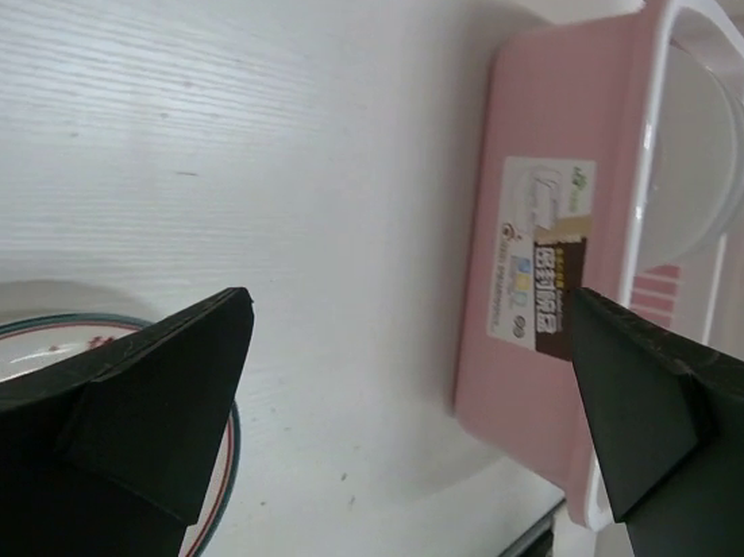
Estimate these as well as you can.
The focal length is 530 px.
Prompt: What depth does the camera see the plate at pixel 30,344 at? Report lengths in centimetres. Leave out the unit.
Response: 21.7

Prompt: Would lining up on the plate at pixel 30,344 mean heading right? (yes/no)
Response: no

